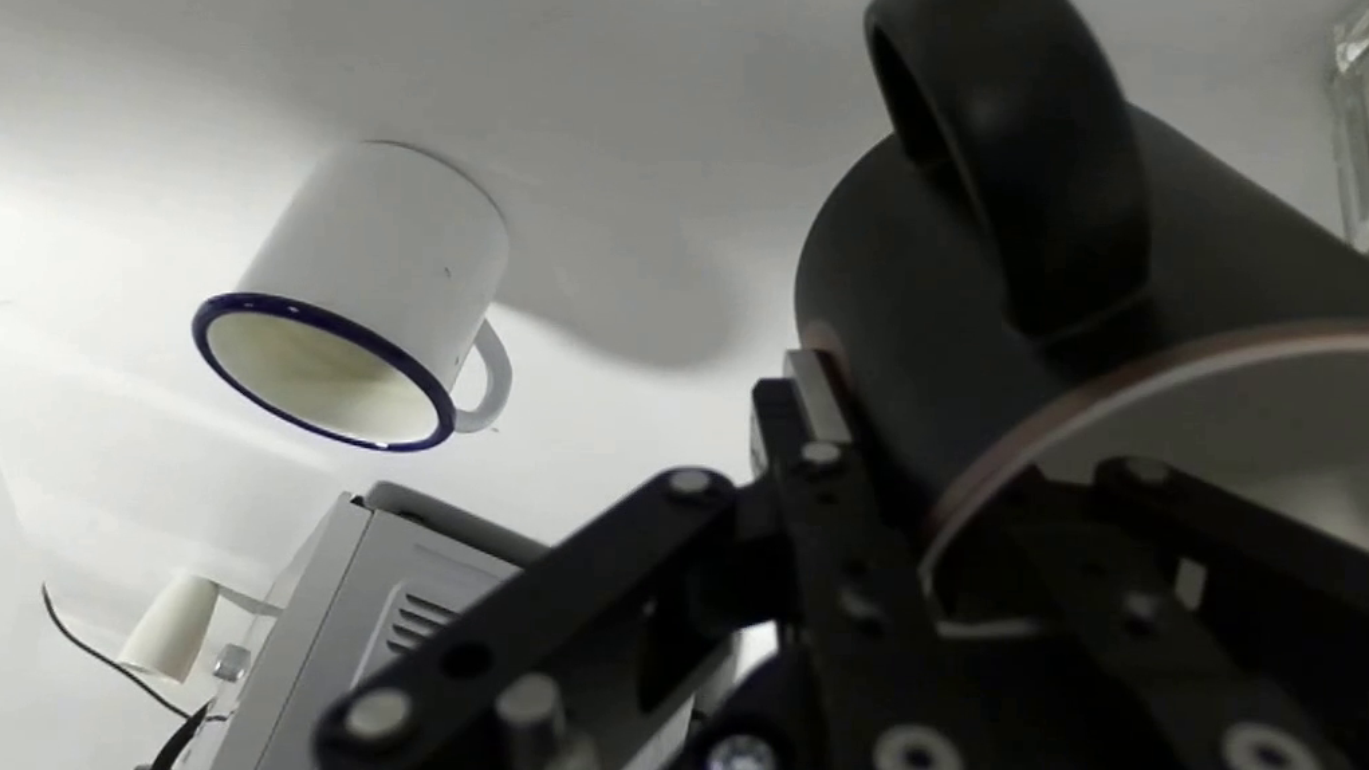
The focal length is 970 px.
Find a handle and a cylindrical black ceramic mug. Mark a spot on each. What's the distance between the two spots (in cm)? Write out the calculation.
Handle: pixel (1004, 103), depth: about 11.2 cm
Cylindrical black ceramic mug: pixel (1076, 305), depth: about 11.6 cm
Gap across the image: about 2.5 cm
Depth gap = 11.6 - 11.2 = 0.4 cm
Total distance = sqrt(gap across the image^2 + depth gap^2) = sqrt(2.5^2 + 0.4^2) = 2.5 cm
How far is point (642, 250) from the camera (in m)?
0.348
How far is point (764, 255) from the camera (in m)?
0.334
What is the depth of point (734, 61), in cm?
27.3
